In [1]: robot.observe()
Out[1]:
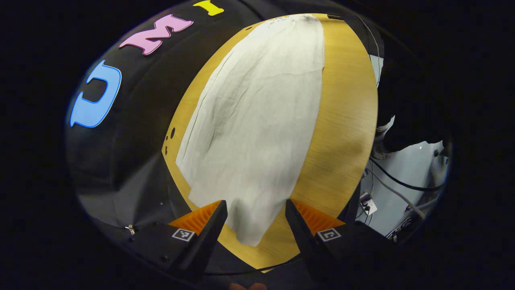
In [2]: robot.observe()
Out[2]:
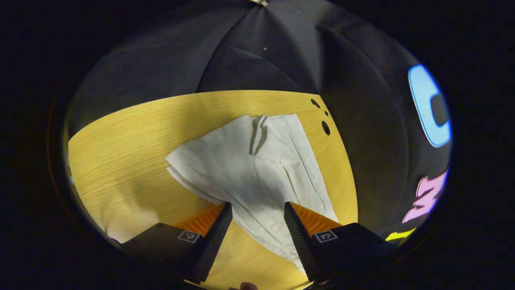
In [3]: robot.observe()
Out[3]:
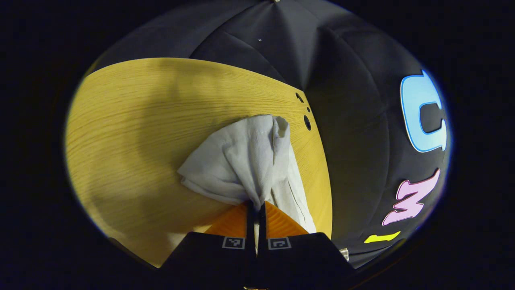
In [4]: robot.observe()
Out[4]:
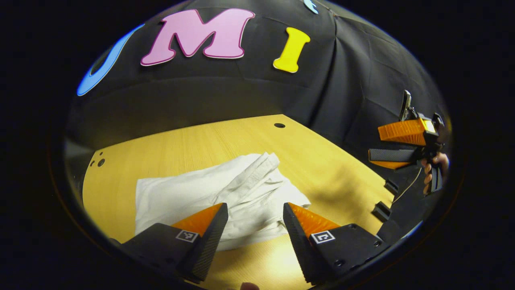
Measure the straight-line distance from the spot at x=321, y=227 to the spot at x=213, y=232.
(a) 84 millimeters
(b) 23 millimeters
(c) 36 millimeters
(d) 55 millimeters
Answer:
a
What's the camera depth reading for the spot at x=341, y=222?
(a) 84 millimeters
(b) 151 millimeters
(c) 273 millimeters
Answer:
b
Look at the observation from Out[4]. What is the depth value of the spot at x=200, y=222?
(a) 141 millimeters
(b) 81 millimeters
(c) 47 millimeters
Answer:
b
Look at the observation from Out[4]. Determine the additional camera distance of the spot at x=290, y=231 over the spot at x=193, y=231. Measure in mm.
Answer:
22 millimeters.
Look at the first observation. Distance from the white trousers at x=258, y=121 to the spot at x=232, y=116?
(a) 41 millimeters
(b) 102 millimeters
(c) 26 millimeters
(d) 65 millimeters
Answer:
d
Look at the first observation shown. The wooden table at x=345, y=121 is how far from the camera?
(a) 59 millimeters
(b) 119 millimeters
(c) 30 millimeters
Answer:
b
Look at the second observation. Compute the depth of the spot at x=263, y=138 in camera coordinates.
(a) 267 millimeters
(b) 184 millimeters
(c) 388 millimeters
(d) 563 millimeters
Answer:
b
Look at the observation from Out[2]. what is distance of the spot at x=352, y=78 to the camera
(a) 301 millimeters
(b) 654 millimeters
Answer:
a
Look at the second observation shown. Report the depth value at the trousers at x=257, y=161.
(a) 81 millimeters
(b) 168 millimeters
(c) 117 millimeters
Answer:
b
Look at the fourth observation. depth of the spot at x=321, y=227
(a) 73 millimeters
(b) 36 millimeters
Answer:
a
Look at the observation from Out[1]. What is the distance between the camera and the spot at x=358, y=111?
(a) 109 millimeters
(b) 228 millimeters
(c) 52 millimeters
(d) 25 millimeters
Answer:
a
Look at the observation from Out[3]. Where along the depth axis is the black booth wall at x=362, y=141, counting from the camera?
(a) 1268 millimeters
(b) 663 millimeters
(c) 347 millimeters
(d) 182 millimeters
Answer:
c
